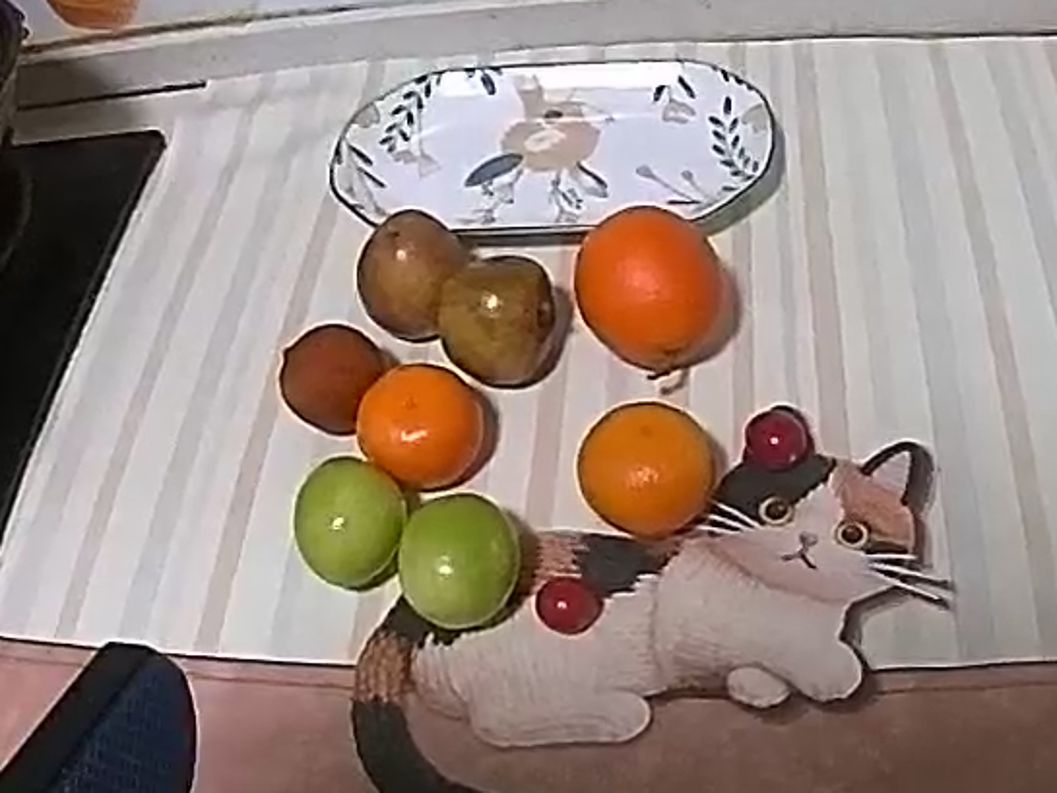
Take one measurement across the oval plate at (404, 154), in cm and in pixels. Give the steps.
Real size ≈ 28.7 cm
Opposite edges: (332, 157), (784, 151)
Apparent size = √((784 - 332)² + (157 - 151)²) = 452 px
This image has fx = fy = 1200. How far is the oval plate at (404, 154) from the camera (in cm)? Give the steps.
Distance from the camera = focal length × real size / apparent size = 1200 × 28.7 / 452 = 76.2 cm
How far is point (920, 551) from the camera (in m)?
0.555
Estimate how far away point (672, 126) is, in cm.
76.4
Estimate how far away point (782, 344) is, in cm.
64.7
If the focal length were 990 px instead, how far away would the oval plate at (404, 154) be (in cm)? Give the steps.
Distance from the camera = focal length × real size / apparent size = 990 × 28.7 / 452 = 62.9 cm
